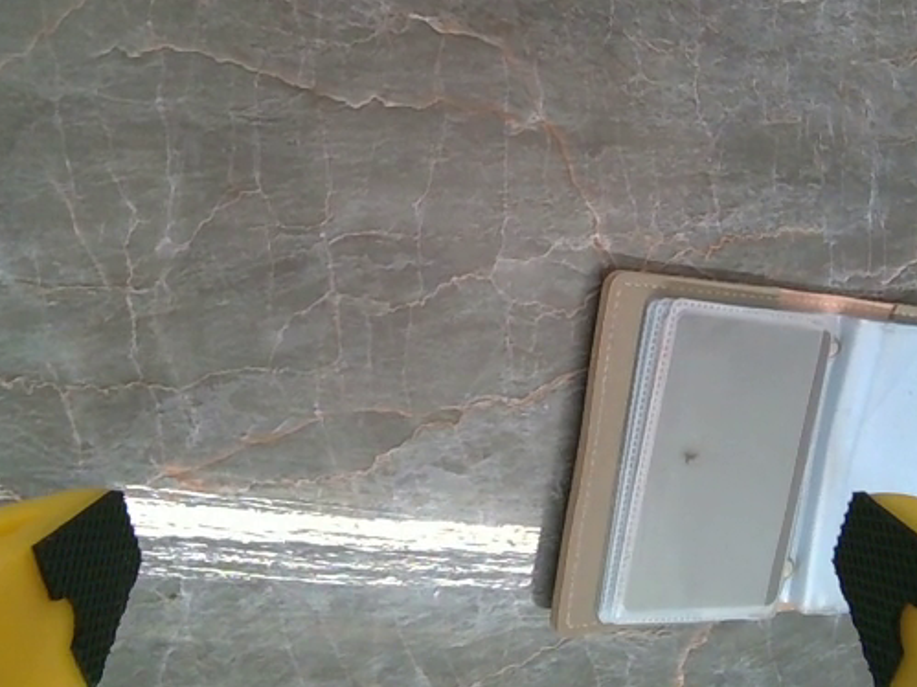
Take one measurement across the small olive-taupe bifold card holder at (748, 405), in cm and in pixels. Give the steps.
Actual span ≈ 10.0 cm
Edges: (805, 613), (840, 297)
Span in the image = √((840 - 805)² + (613 - 297)²) = 318 px
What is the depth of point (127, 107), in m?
0.158
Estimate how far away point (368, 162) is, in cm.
17.5
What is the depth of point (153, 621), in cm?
17.5
